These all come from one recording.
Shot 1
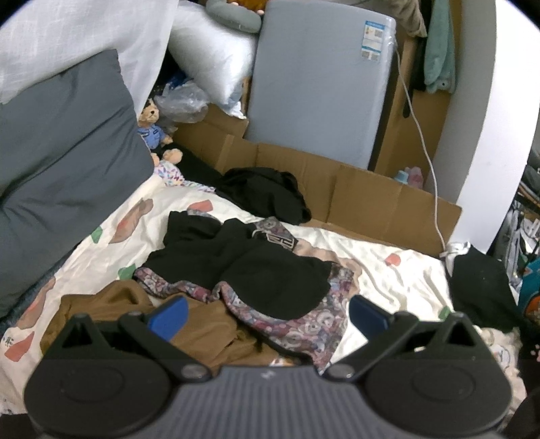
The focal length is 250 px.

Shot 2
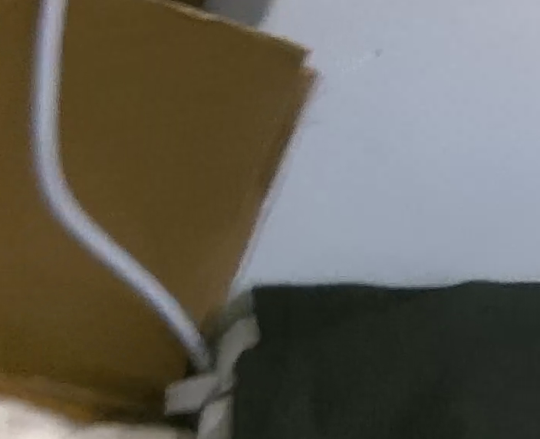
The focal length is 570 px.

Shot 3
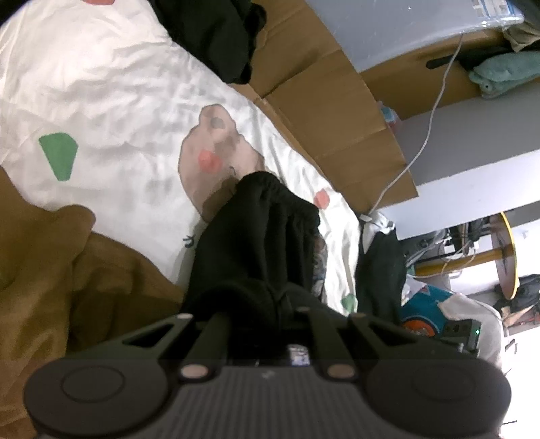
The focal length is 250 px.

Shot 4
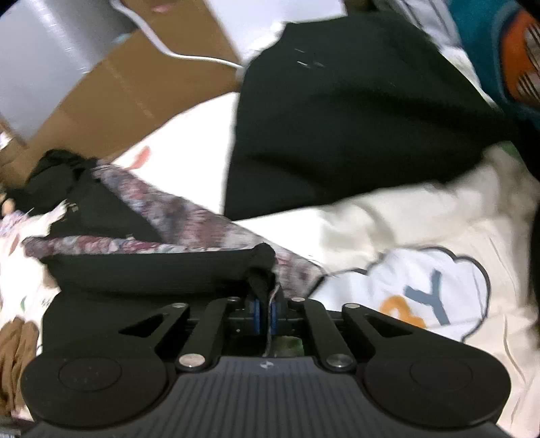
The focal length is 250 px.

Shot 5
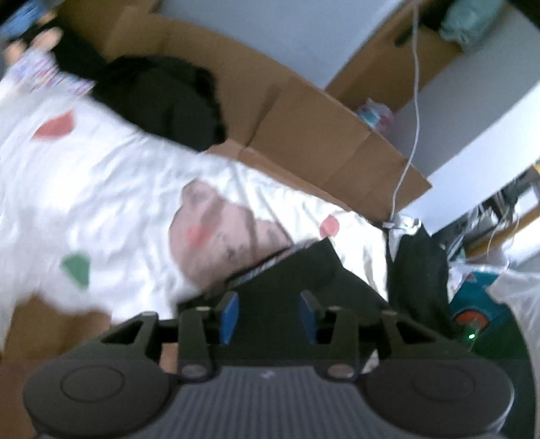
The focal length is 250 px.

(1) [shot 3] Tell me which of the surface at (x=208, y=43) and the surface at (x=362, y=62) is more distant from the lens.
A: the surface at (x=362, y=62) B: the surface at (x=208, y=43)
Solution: A
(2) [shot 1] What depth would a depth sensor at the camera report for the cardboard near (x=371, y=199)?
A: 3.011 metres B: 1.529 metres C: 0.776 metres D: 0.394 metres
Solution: C
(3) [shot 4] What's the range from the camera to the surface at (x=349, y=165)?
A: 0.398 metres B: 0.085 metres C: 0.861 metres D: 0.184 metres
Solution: D
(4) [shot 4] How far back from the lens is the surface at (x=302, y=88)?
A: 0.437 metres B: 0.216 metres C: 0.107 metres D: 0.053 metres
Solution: B
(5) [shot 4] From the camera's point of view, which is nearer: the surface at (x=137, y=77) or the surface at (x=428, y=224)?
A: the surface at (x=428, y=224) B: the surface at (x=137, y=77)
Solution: A
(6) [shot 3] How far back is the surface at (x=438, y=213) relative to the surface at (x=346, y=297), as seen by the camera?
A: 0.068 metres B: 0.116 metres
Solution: B
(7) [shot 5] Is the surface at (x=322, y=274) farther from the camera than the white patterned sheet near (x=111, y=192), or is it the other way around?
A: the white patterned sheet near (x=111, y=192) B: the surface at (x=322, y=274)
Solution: B
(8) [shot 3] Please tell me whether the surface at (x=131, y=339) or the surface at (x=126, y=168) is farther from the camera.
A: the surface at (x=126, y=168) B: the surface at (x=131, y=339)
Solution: A
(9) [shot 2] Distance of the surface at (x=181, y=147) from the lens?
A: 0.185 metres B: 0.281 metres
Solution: B
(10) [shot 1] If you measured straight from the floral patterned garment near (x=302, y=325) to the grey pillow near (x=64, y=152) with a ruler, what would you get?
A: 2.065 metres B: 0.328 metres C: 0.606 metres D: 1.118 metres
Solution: C
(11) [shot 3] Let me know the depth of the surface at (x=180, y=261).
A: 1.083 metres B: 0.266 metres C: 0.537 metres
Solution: B
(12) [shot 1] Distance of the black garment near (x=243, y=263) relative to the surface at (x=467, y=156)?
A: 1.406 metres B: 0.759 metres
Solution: B
